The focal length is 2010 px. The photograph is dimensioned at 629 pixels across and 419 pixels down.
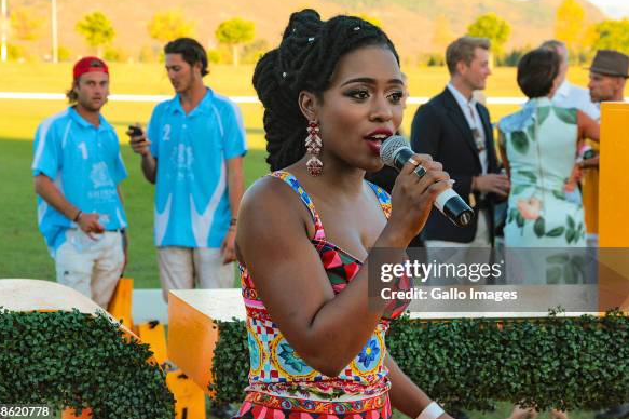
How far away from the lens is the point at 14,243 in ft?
94.8

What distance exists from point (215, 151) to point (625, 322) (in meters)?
4.43

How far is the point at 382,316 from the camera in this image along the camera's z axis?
14.6ft

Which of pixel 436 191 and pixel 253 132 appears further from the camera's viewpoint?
pixel 253 132

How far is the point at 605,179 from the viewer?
10.5 meters

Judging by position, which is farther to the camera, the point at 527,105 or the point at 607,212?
the point at 527,105

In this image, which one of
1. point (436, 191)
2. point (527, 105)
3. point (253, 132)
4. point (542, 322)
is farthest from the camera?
point (253, 132)

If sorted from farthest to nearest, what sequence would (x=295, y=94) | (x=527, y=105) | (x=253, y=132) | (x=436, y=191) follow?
(x=253, y=132) → (x=527, y=105) → (x=295, y=94) → (x=436, y=191)

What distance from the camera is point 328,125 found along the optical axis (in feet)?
14.8

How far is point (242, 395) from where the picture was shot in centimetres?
896

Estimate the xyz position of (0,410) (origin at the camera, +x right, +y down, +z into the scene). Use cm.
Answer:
(-133, 85, 854)

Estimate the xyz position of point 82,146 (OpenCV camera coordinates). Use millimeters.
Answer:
(-1527, -416, 13244)

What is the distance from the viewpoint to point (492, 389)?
9.50 meters

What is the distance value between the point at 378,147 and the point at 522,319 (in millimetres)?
5360

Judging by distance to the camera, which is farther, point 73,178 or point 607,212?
point 73,178

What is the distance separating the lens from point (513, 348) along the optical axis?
9.45 metres

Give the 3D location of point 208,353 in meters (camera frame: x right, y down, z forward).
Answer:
(-0.49, 0.66, 9.23)

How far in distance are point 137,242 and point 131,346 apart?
20.4m

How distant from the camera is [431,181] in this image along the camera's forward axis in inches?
152

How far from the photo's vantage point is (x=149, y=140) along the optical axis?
13619 mm

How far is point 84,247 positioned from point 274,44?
7860 mm

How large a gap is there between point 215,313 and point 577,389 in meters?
1.77

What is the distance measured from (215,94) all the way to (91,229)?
137 centimetres
